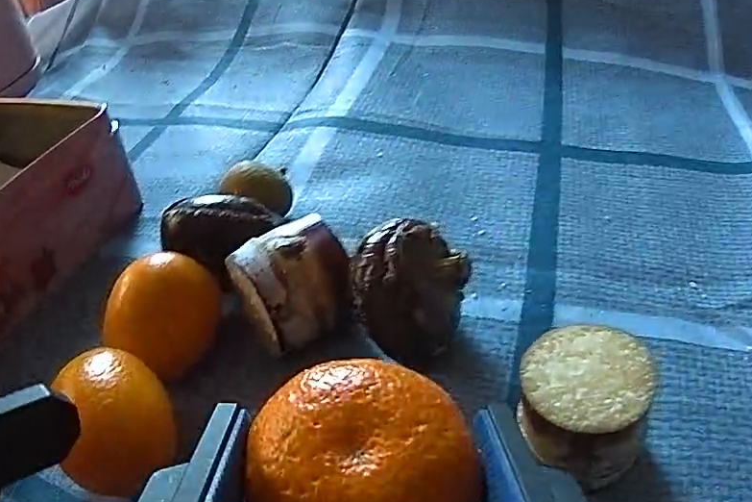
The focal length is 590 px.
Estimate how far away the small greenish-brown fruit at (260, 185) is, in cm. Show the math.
Actual span ≈ 2.7 cm
Opposite edges: (226, 172), (293, 197)
Span in pixels = √((293 − 226)² + (197 − 172)²) = 72 px
Depth = focal length × actual span ÷ span in pixels = 590 × 2.7 ÷ 72 = 22.1 cm
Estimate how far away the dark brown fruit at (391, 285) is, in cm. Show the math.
Actual span ≈ 3.1 cm
Opposite edges: (350, 274), (459, 303)
Span in pixels = √((459 − 350)² + (303 − 274)²) = 113 px
Depth = focal length × actual span ÷ span in pixels = 590 × 3.1 ÷ 113 = 16.2 cm
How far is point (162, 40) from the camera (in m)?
0.396
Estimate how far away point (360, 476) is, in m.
0.096
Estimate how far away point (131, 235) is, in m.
0.236
